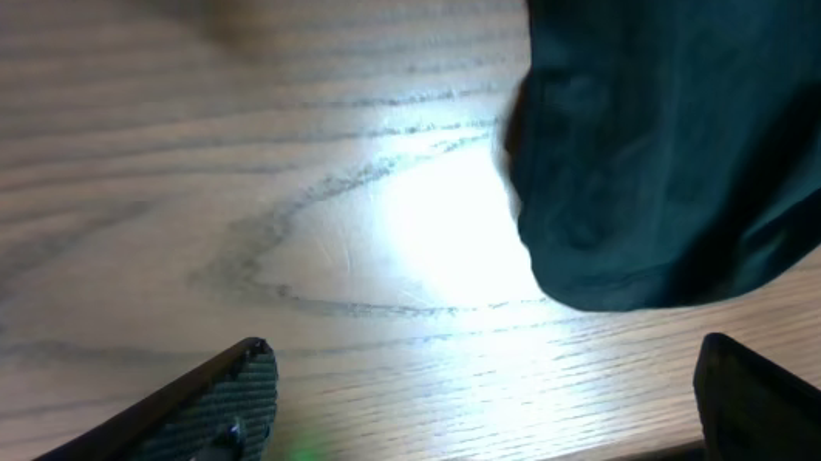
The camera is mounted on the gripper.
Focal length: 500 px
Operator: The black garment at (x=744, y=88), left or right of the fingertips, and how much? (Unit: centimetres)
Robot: Right by 9.0 centimetres
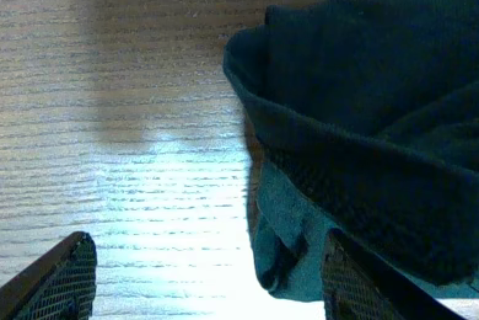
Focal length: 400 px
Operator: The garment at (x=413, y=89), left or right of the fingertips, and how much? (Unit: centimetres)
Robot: Right by 7.6 centimetres
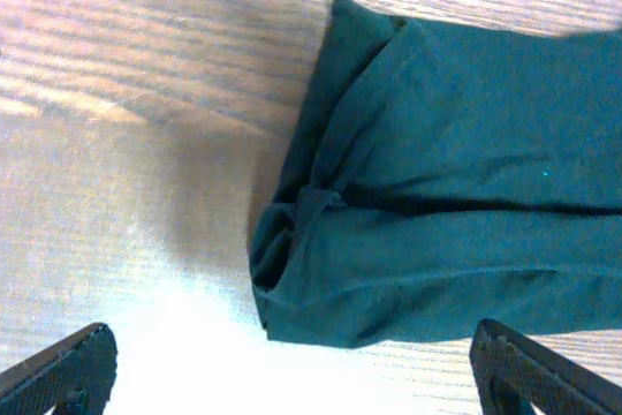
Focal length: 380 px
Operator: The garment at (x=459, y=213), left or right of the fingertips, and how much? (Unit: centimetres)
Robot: Right by 10.8 centimetres
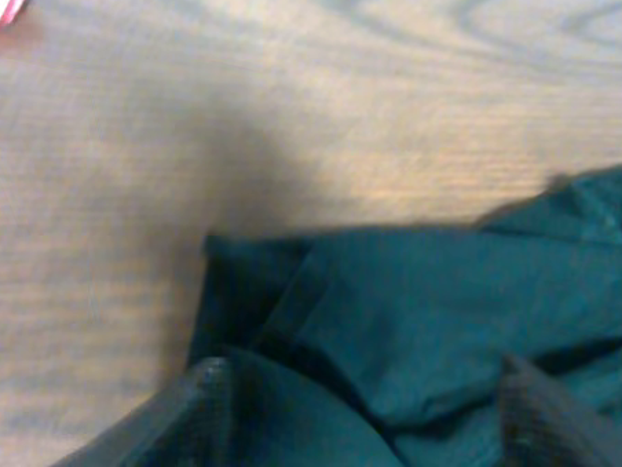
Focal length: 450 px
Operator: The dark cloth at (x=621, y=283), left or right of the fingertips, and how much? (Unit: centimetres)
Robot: Right by 16.7 centimetres
